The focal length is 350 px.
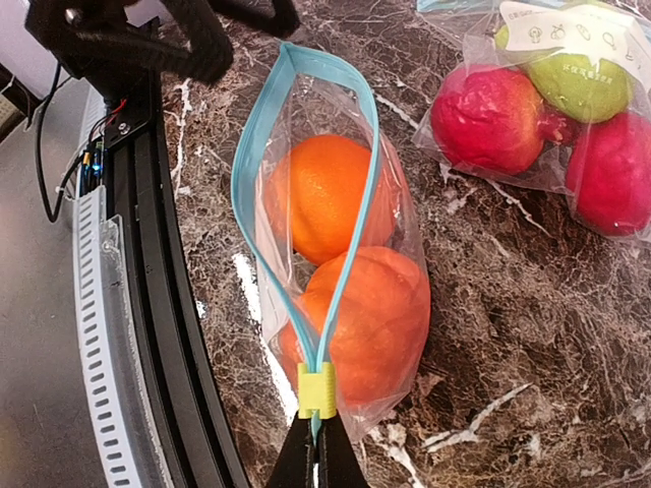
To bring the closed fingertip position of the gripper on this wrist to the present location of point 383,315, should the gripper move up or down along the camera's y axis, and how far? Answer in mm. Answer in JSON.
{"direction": "up", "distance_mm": 25}

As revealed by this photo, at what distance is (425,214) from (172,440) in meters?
0.233

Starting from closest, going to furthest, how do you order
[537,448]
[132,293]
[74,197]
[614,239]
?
[537,448], [614,239], [132,293], [74,197]

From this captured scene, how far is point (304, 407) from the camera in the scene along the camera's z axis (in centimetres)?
8.2

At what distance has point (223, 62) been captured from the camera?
0.339ft

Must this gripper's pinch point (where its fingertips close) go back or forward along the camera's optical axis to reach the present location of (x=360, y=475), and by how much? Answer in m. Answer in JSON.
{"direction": "back", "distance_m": 0.033}

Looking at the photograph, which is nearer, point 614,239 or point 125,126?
point 614,239

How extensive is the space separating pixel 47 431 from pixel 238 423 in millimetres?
207

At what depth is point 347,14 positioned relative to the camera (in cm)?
33.2

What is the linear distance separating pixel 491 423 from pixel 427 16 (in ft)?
0.862

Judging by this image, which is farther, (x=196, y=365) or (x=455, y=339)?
(x=196, y=365)

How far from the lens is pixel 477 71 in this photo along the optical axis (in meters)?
0.162

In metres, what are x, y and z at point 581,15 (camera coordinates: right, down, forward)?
(0.126, -0.109, 0.107)

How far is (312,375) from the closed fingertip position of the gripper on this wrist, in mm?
24

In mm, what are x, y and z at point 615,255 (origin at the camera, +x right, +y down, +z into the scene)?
(204, 8, 176)

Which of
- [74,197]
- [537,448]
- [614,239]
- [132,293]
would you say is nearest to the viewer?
[537,448]

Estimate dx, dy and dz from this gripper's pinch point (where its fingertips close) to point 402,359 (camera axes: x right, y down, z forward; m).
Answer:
(0.034, -0.006, 0.038)

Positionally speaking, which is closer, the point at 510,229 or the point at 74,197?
the point at 510,229

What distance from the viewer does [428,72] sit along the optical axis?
0.270m

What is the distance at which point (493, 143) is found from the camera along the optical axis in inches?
6.48

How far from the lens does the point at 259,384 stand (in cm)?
20.5

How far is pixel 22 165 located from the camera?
1.312ft

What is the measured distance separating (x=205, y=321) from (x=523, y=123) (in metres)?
0.232

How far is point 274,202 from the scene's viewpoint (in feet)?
0.545

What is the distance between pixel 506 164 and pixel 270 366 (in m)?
0.184

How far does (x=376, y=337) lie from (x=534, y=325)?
0.122 m

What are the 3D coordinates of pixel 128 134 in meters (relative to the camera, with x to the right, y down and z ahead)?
(-0.201, -0.118, 0.325)
